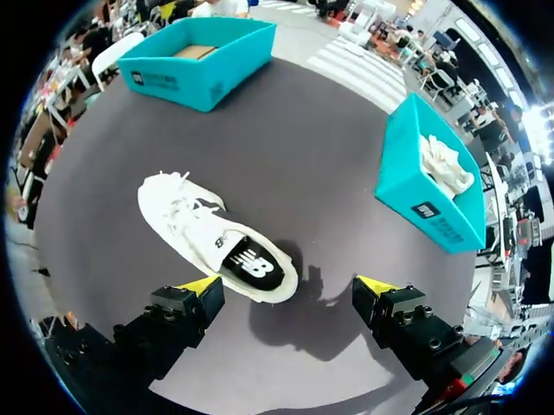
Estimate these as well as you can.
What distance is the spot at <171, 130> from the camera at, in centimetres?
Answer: The depth is 30.5 centimetres.
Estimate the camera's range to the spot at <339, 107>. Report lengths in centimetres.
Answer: The camera is 41.6 centimetres from the spot at <339, 107>.
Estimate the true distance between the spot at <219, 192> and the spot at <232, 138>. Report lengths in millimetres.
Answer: Looks like 115 millimetres.
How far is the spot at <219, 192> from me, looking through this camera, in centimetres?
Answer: About 30.0 centimetres from the camera.
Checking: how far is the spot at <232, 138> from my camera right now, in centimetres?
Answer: The spot at <232, 138> sits about 32.9 centimetres away.
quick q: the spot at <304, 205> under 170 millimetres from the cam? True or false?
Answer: false
